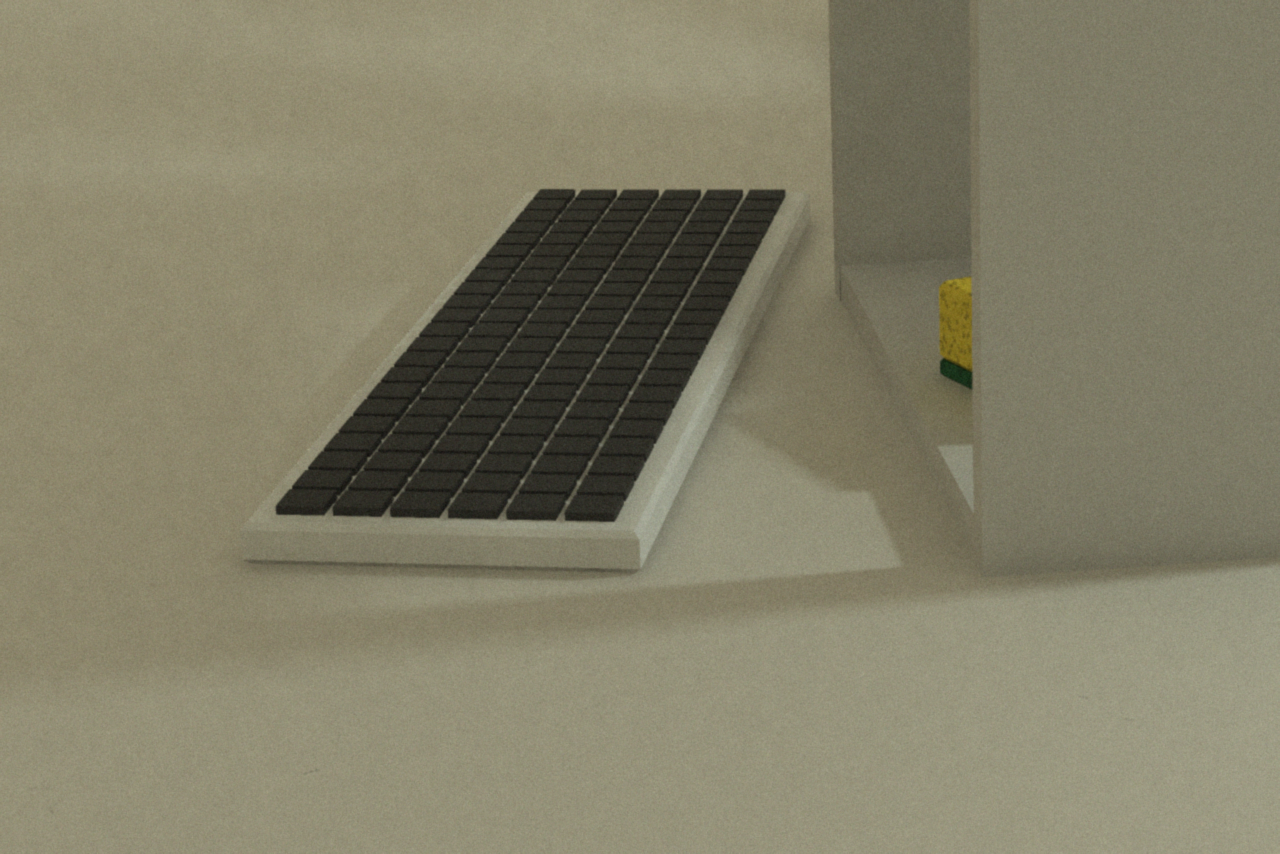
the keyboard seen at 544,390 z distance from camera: 107.8 cm
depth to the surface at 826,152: 147.7 cm
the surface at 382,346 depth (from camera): 119.7 cm
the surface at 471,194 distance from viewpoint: 142.7 cm
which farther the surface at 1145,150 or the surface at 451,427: the surface at 451,427
